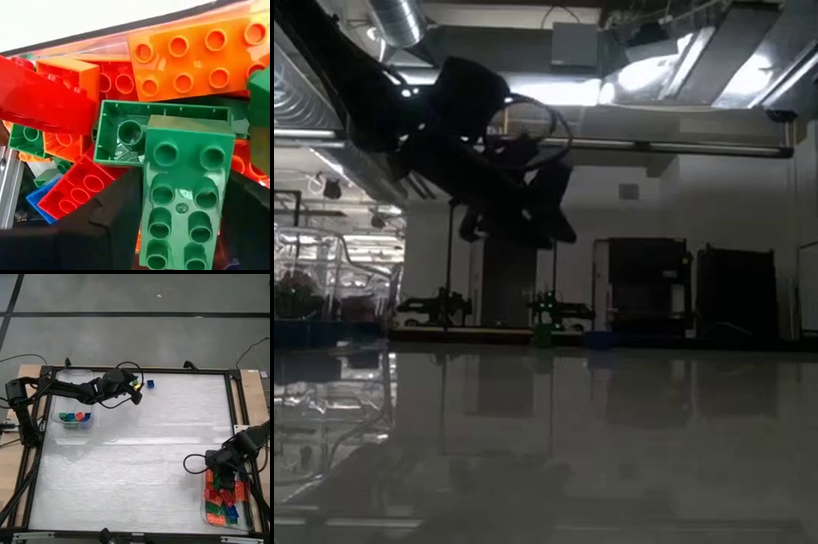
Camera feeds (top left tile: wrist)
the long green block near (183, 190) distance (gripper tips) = 17 mm.
